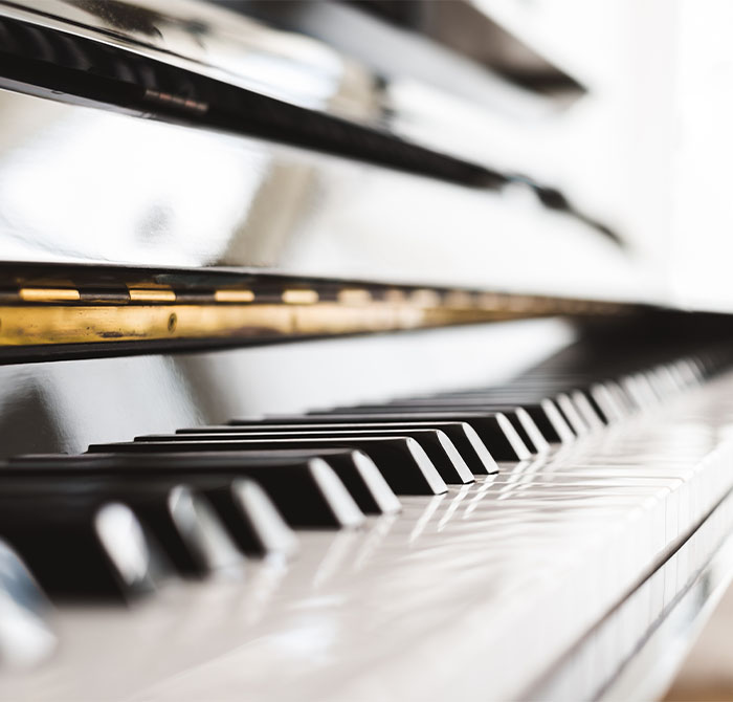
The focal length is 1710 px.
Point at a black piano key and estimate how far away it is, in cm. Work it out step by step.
Location: (381, 450)
Endpoints: (89, 446), (435, 468)
Span in the image = sqrt((435 - 89)**2 + (468 - 446)**2) = 347 px
True span ~ 7.8 cm
Distance = focal length * true span / span in the image = 1710 * 7.8 / 347 = 38.4 cm
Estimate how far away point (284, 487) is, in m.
0.340
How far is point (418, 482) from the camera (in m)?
0.383
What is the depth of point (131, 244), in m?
0.407
